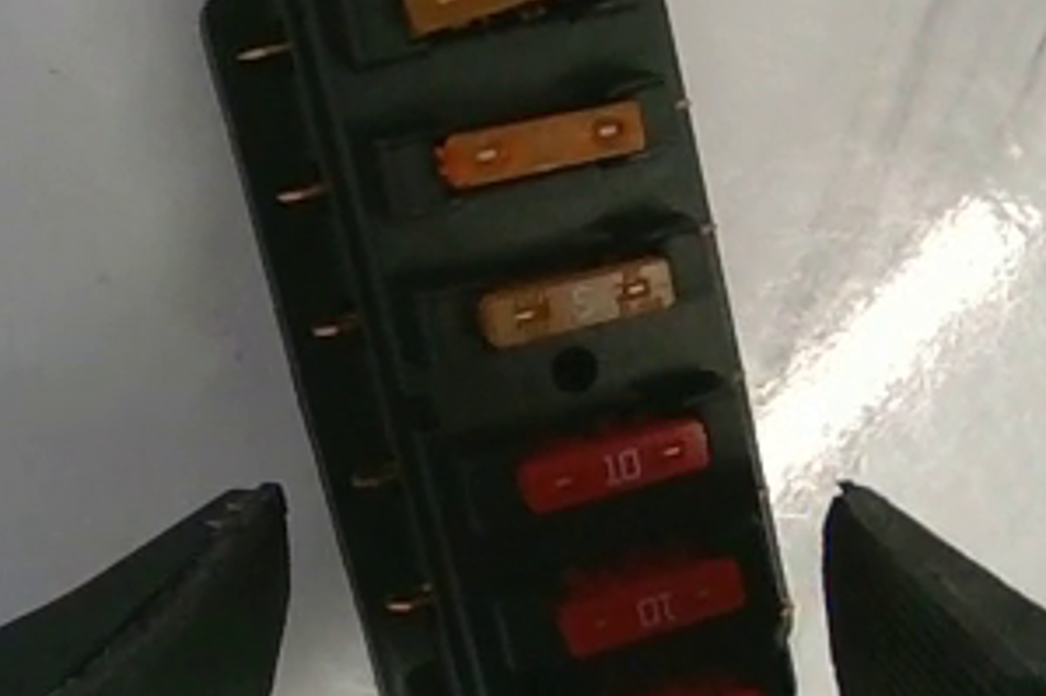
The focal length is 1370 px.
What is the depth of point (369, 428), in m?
0.15
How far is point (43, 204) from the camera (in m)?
0.15
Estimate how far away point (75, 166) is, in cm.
15.5
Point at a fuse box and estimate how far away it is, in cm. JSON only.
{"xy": [519, 302], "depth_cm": 13.6}
